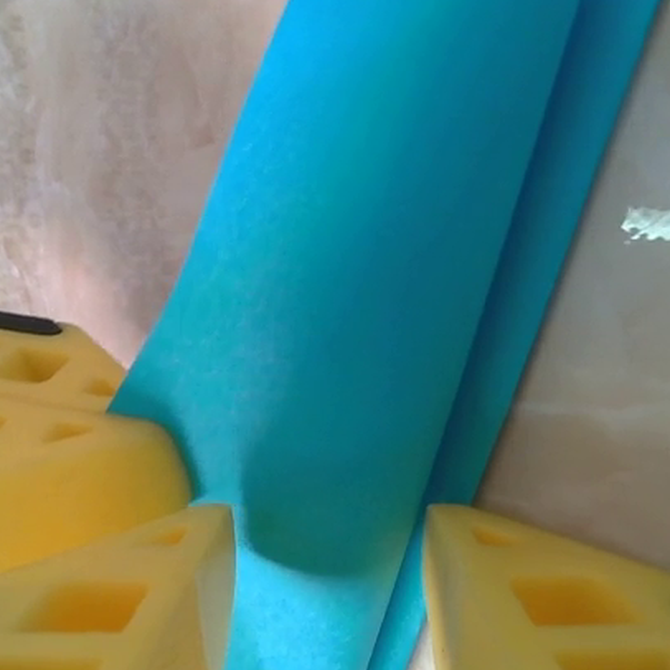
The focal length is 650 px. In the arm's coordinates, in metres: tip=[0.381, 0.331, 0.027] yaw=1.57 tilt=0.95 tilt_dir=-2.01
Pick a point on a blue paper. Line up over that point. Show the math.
Blue paper: at (302, 363)
Spot straight below the gripper: (331, 534)
Gap right in the picture ≈ 0.005 m, after correcting for the viewing angle (in raw pixels, the point is left of the landing spot)
Gap up in the picture ≈ 0.027 m
Picture right, in the arm's axes = (cos(yaw), sin(yaw)) = (cos(1.57), sin(1.57)) = (0.001, 1.000)
Picture up, in the arm's axes = (-sin(yaw), cos(yaw)) = (-1.000, 0.001)
Move = gap right * picture right + gap up * picture up = 0.005 * (0.001, 1.000) + 0.027 * (-1.000, 0.001) = (-0.027, 0.005) m
New position = tip + move = (0.381, 0.331) + (-0.027, 0.005) = (0.354, 0.336) m
Length of the move = sqrt((-0.027)^2 + 0.005^2) = 0.027 m
Lined up before moving (within 0.02 m)? 0.027 >= 0.02, so no
